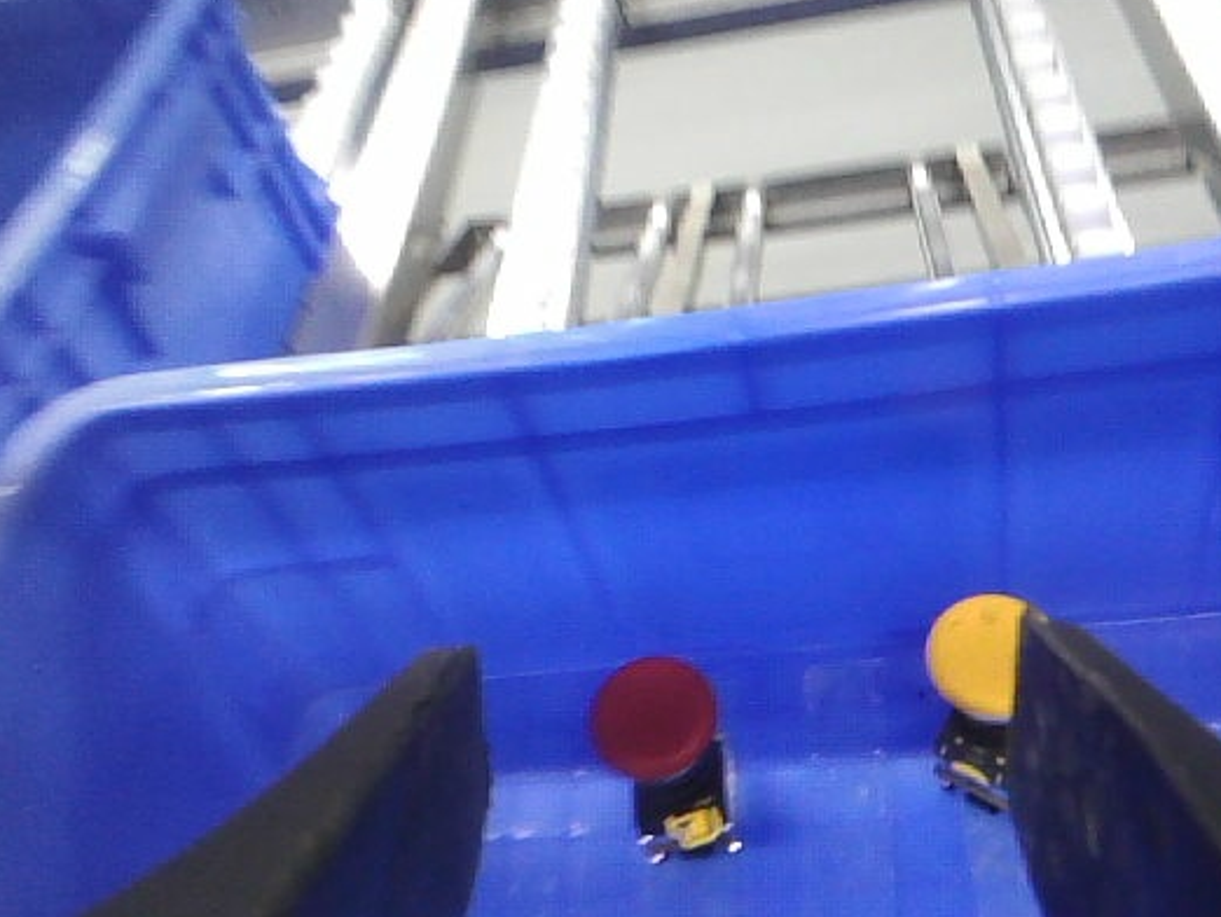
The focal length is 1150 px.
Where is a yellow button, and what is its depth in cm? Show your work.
Position in the image: (976, 637)
Endpoints: (966, 711), (980, 595)
Size in pixels = √((980 - 966)² + (711 - 595)²) = 117 px
Actual size ≈ 3.5 cm
Distance from the camera = focal length × actual size / size in pixels = 1150 × 3.5 / 117 = 34.4 cm
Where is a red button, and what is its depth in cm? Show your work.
Position in the image: (653, 714)
Endpoints: (590, 719), (716, 719)
Size in pixels = 716 - 590 = 126 px
Actual size ≈ 3.7 cm
Distance from the camera = focal length × actual size / size in pixels = 1150 × 3.7 / 126 = 33.8 cm
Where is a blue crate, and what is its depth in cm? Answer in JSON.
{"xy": [155, 221], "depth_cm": 48.9}
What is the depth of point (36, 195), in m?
0.680
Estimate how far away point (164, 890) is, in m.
0.074
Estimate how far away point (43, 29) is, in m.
0.612
